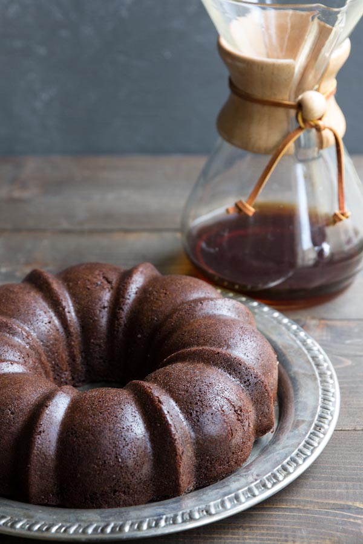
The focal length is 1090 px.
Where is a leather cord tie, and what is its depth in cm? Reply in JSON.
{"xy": [305, 121], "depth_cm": 76.2}
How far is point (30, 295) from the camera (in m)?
0.72
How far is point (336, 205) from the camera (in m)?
0.81
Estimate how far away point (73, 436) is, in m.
0.62
